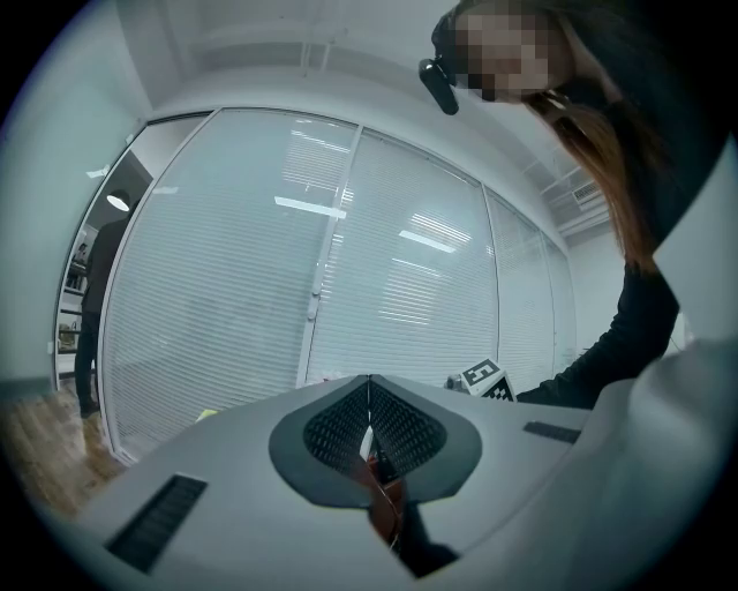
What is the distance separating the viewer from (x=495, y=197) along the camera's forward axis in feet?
4.097

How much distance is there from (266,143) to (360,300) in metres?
1.054

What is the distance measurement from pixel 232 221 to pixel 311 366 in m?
0.731

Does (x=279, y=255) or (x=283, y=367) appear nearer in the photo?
(x=283, y=367)

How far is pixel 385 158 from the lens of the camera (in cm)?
95.2

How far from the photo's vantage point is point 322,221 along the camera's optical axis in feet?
2.487

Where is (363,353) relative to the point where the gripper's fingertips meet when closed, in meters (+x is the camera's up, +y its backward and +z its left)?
(-0.201, -0.600, 0.030)

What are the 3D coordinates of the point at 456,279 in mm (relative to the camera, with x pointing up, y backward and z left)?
(76, -915, -489)

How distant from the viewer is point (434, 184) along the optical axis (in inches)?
40.36

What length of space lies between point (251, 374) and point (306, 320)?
0.312m

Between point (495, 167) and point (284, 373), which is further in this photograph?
point (495, 167)

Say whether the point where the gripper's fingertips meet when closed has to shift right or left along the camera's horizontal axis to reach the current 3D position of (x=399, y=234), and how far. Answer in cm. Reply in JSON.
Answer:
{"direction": "right", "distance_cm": 14.9}

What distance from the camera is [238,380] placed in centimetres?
54.8

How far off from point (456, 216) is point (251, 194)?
1182 mm

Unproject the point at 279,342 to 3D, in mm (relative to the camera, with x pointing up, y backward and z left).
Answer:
(-192, -626, 351)

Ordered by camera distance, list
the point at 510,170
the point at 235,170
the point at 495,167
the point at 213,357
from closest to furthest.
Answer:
the point at 213,357, the point at 235,170, the point at 495,167, the point at 510,170

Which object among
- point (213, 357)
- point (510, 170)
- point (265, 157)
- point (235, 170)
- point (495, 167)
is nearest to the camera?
point (213, 357)

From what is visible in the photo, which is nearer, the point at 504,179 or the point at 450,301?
the point at 450,301

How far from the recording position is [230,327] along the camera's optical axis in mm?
576

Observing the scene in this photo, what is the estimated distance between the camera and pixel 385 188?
0.897 metres

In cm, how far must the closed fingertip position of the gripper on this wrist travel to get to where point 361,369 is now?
64.6

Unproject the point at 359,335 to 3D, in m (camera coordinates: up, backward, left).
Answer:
(-0.176, -0.719, 0.041)

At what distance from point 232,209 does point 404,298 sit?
0.915m

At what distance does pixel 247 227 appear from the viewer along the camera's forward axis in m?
0.652

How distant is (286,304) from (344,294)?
0.240 meters

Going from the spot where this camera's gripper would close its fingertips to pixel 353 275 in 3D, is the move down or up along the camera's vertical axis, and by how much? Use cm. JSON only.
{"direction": "up", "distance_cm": 13.3}

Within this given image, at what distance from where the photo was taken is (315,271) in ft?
2.302
